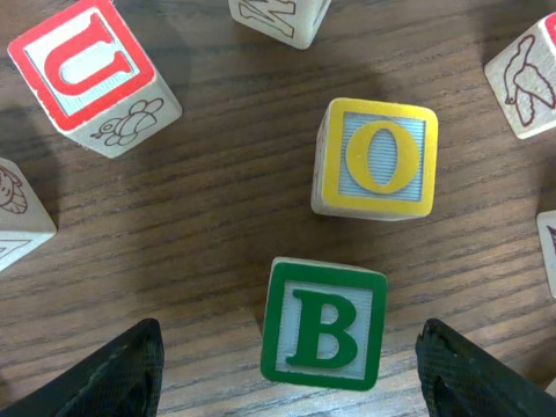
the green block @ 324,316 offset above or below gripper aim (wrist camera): Up by 0.5 cm
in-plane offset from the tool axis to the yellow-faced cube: Right by 2.4 cm / up by 4.2 cm
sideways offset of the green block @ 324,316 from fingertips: Right by 1.0 cm
